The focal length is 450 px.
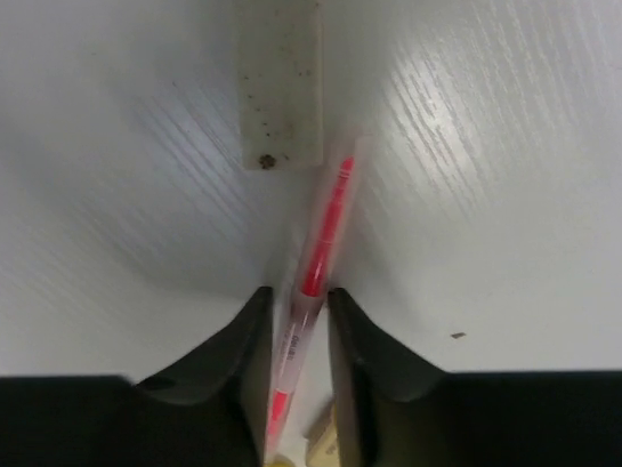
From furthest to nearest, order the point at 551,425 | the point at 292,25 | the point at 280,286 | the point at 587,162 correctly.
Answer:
the point at 280,286 → the point at 587,162 → the point at 292,25 → the point at 551,425

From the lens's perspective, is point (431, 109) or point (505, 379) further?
point (431, 109)

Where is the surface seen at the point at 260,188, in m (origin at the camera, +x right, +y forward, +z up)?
(-0.014, 0.127, 0.013)

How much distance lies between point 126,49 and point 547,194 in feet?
0.386

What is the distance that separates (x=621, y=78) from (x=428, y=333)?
94 millimetres

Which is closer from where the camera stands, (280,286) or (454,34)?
(454,34)

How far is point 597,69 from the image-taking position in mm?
107

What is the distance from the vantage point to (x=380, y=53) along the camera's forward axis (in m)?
0.106

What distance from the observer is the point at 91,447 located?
0.031 meters

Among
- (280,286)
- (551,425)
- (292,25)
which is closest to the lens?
(551,425)

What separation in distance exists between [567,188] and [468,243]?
1.21 inches

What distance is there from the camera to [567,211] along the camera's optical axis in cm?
12.8

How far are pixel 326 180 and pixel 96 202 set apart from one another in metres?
0.068

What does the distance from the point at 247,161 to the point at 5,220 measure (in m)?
0.083

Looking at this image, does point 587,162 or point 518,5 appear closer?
point 518,5

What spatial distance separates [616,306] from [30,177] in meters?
0.187

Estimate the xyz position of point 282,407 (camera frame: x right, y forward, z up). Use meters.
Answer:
(-0.011, 0.176, -0.068)

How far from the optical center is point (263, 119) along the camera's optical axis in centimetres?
10.5

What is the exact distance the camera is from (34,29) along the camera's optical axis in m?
0.105

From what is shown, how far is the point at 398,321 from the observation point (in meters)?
0.153

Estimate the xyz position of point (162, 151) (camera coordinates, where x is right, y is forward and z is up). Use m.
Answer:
(-0.040, 0.122, 0.022)

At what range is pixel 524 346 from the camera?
0.519 feet

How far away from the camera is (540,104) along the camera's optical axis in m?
0.112
